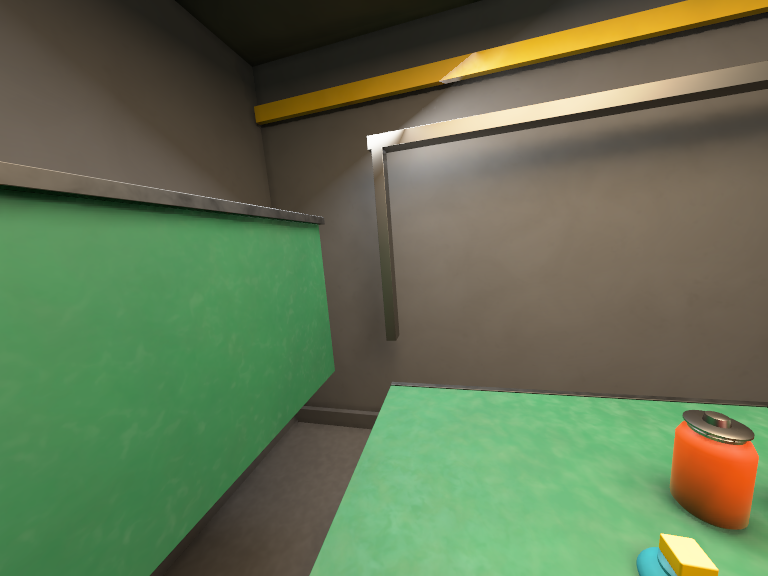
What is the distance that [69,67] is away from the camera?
3.098 feet

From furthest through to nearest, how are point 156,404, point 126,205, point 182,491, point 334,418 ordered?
point 334,418, point 182,491, point 156,404, point 126,205

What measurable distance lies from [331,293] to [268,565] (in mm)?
1422

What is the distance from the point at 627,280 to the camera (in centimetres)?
151.0

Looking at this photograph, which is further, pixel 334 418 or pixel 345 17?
pixel 334 418

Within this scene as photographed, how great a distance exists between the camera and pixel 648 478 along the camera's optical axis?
605 millimetres

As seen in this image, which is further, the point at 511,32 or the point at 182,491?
the point at 511,32

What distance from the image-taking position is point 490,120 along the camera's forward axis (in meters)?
1.28

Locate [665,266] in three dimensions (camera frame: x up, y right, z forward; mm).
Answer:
(116, 1519, 1456)

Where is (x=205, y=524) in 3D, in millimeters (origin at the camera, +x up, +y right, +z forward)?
(-1209, -912, 1379)

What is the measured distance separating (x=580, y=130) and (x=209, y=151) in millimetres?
2013

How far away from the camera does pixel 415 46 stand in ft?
5.15

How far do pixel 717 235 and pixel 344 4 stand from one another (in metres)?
2.27

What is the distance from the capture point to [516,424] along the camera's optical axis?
2.659 ft

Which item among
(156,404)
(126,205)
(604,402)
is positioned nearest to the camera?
(126,205)

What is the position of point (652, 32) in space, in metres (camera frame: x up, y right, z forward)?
(1.192, 1.253, 1.260)

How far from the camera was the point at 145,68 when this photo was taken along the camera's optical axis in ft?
3.88

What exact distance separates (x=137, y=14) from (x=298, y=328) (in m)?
1.53

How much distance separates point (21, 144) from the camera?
0.83 meters

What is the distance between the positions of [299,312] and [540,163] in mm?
1521

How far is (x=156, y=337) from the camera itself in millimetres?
517

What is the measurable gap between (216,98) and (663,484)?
237.2 cm

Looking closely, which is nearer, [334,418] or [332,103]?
[332,103]
